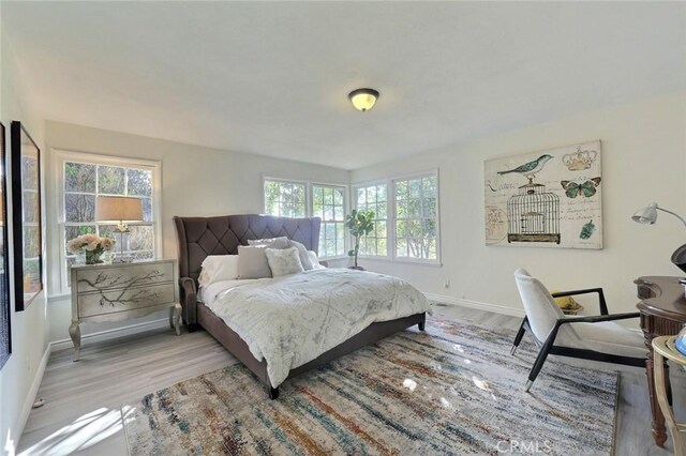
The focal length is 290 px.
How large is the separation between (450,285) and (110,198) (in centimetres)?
452

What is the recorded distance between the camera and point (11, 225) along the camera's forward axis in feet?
5.75

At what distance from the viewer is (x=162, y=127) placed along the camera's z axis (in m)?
3.42

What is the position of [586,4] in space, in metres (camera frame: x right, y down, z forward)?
(1.43, -1.31, 1.69)

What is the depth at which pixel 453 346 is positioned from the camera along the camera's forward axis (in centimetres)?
298

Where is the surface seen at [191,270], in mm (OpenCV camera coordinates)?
(-1962, 548, 3748)

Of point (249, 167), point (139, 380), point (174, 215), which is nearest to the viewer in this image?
point (139, 380)

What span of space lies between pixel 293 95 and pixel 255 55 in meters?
0.66

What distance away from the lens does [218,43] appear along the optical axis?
6.40ft

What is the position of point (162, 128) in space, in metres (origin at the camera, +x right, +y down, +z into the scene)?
(-2.15, -1.18, 3.45)

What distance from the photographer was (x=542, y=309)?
218 centimetres

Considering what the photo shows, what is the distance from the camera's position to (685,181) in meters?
2.76

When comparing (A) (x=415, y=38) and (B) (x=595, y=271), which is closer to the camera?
(A) (x=415, y=38)

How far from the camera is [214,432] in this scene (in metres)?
1.80

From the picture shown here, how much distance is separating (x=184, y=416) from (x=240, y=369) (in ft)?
2.14

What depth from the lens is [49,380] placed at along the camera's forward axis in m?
2.45

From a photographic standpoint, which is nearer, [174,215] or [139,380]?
[139,380]

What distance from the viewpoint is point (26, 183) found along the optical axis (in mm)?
2068

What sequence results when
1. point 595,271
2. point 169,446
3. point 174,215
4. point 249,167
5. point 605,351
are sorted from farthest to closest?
point 249,167 → point 174,215 → point 595,271 → point 605,351 → point 169,446

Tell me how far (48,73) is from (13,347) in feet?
6.62

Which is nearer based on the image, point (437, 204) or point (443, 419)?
point (443, 419)

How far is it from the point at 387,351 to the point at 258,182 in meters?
3.27

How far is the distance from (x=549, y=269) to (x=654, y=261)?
0.92m
